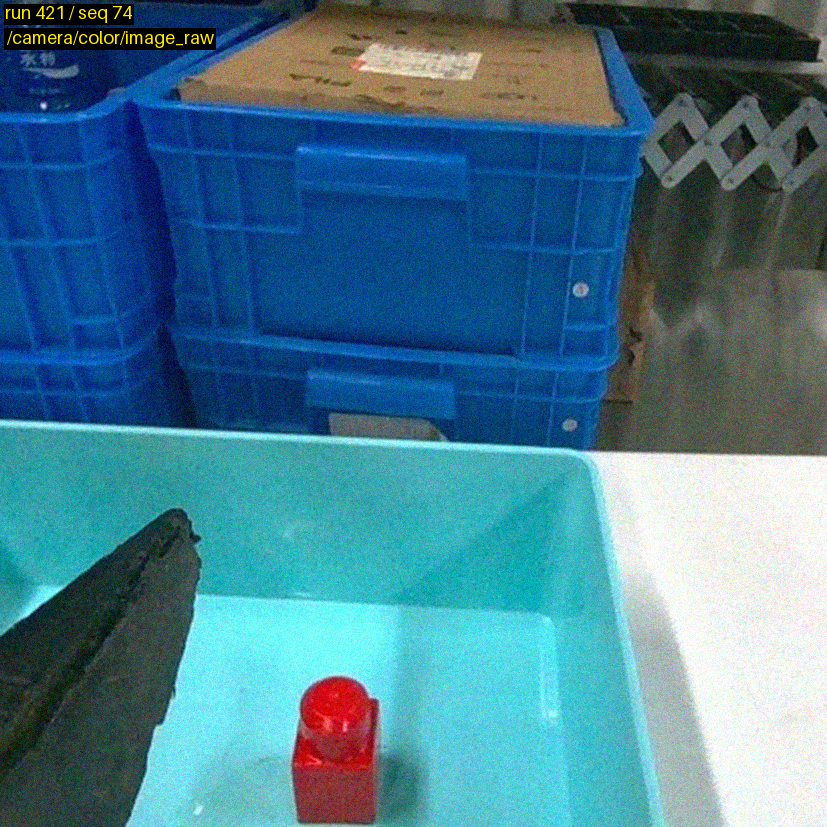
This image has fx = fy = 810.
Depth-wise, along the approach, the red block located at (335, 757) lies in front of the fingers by 10.6cm.
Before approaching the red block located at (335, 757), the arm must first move 5.6cm to the left and 20.5cm down.
